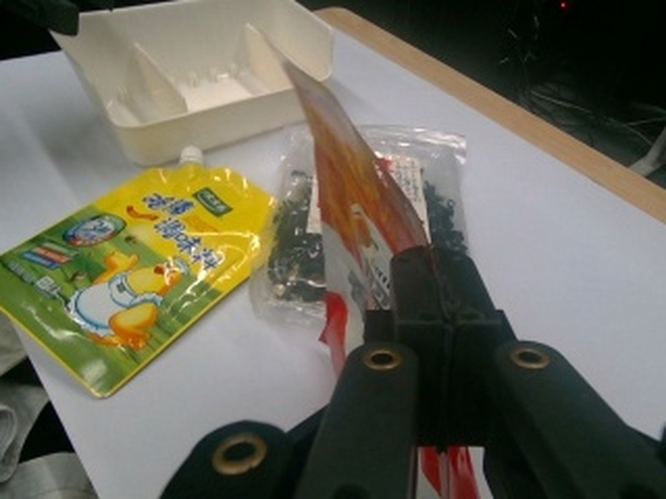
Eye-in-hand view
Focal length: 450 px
### Hey, how wide's the packet at (111, 281)?
Around 20.2 cm across.

### Along the viewing direction, how far away is the white plastic tray at (175, 61)?
49.8 cm.

